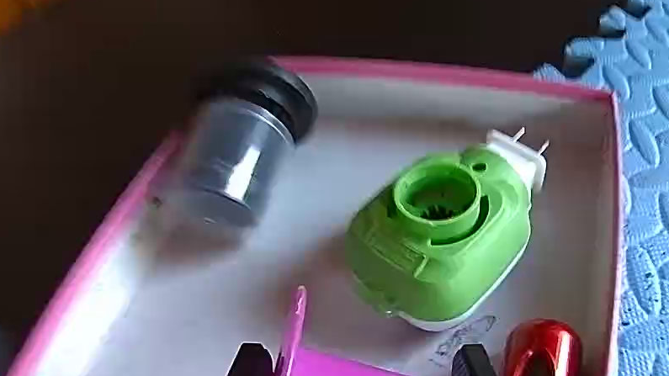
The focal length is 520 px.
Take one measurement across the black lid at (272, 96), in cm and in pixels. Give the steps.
True span ≈ 4.8 cm
Edge pixels: (215, 72), (315, 115)
Span in the image = sqrt((315 - 215)^2 + (115 - 72)^2) = 109 px
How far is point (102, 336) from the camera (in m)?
0.194
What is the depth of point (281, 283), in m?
0.199
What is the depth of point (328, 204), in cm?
22.0
